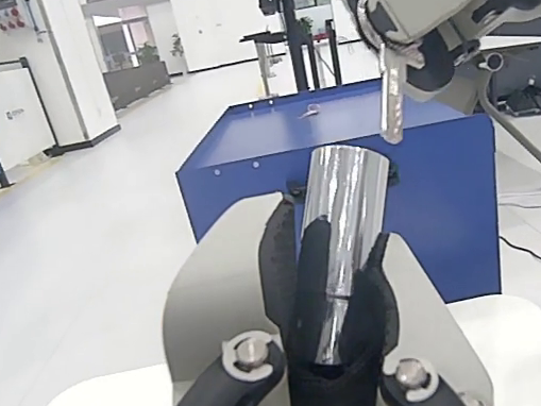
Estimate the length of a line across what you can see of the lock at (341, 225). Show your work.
Real size ≈ 5.3 cm
Edge pixels: (325, 361), (351, 146)
Size in the image = √((351 - 325)² + (361 - 146)²) = 217 px
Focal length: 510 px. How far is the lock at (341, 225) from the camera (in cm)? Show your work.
Depth = focal length × real size / size in the image = 510 × 5.3 / 217 = 12.5 cm
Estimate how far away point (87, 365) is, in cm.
178.1
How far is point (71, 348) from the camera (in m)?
1.904
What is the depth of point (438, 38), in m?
0.201
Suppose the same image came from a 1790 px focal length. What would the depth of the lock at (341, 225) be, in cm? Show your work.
Depth = focal length × real size / size in the image = 1790 × 5.3 / 217 = 43.7 cm
